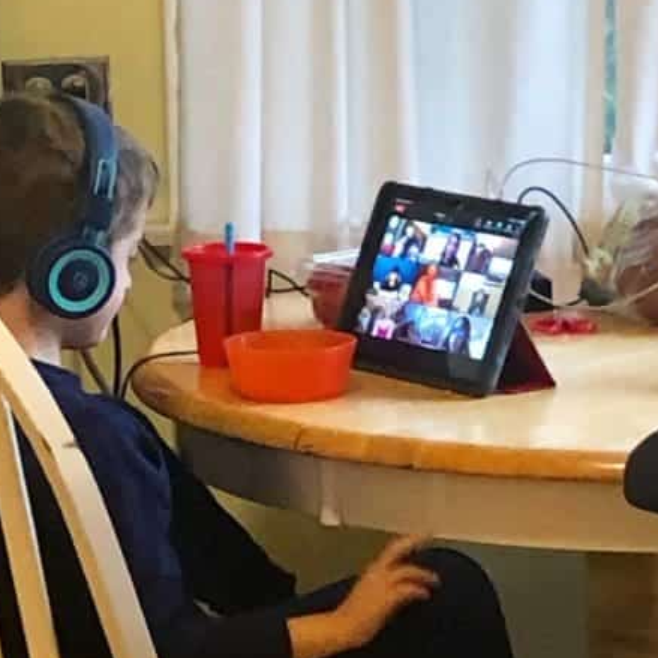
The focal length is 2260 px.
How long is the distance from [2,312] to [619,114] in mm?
919

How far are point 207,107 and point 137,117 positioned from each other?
104 millimetres

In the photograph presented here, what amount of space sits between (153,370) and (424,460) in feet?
1.44

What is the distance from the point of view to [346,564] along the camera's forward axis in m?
2.80

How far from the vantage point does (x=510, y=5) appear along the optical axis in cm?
262

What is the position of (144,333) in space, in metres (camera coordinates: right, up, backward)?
(-0.22, -0.01, -2.75)

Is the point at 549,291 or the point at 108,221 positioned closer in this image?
the point at 108,221

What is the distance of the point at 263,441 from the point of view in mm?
1975

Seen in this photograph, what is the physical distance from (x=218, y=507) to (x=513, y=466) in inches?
20.3

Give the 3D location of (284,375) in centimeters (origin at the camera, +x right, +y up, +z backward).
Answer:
(-4, -4, -204)

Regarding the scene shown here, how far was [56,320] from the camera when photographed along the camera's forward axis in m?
1.99

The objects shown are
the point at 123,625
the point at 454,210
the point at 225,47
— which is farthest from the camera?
the point at 225,47

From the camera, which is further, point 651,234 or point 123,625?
point 651,234

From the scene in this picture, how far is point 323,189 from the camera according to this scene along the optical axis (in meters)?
2.65

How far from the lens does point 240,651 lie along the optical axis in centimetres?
187

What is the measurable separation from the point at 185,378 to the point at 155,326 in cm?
58

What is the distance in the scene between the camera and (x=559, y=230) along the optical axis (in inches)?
104

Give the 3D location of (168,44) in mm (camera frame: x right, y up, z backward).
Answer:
(-187, 333, -2678)

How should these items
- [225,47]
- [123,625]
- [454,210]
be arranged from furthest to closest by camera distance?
[225,47] → [454,210] → [123,625]

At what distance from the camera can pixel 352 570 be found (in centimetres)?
281

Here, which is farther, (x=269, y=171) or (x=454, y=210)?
(x=269, y=171)

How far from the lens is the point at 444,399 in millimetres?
2045

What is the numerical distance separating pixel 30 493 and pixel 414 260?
1.58 feet
